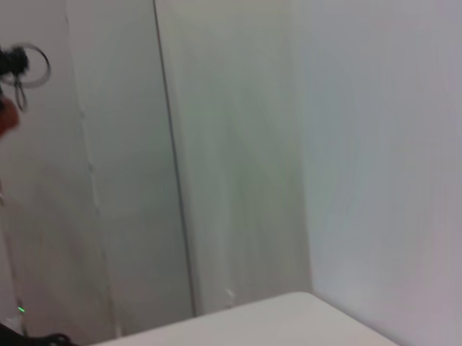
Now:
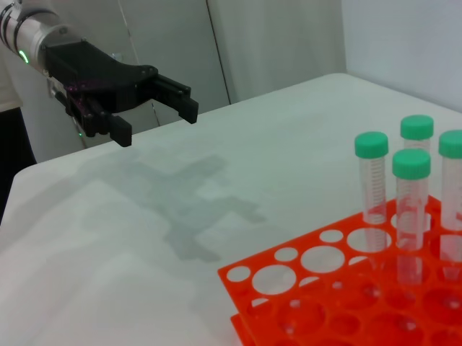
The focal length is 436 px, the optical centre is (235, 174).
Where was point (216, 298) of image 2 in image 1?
out of view
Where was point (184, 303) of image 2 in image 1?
out of view
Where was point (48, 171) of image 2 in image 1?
out of view
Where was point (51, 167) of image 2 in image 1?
out of view
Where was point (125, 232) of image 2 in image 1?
out of view
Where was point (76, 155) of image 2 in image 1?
out of view
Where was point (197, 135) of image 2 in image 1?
out of view
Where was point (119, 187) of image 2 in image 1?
out of view
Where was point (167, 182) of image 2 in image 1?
out of view
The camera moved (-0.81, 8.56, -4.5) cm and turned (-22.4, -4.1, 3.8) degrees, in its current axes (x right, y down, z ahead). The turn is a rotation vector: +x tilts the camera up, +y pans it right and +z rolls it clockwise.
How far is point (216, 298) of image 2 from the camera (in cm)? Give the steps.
Match in image 1: out of view, so can't triangulate
Depth ≈ 37.9 cm
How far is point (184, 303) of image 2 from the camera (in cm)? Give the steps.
Match in image 1: out of view, so can't triangulate
Depth ≈ 38.0 cm
